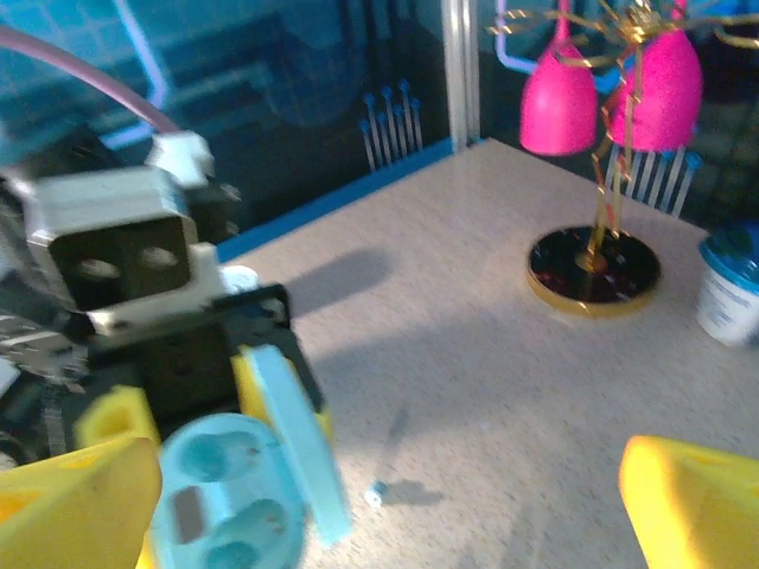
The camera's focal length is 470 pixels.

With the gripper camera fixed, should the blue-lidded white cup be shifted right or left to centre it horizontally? left
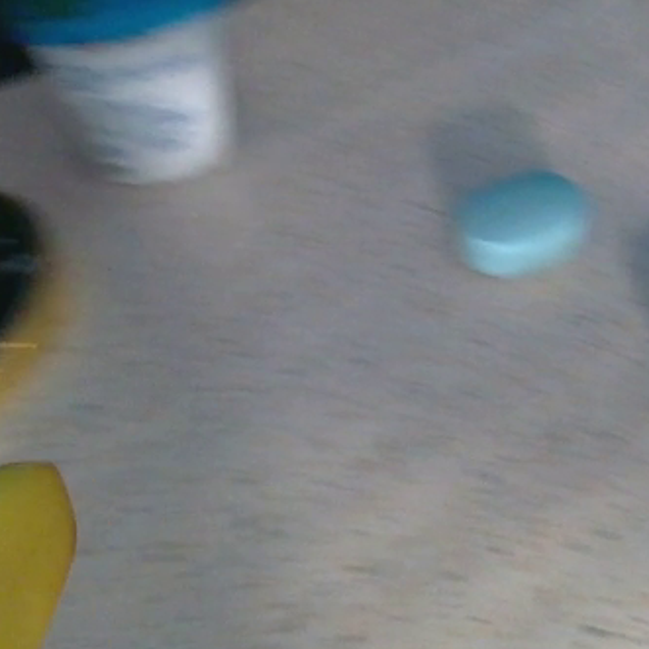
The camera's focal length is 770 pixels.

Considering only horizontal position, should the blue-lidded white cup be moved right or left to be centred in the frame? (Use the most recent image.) right
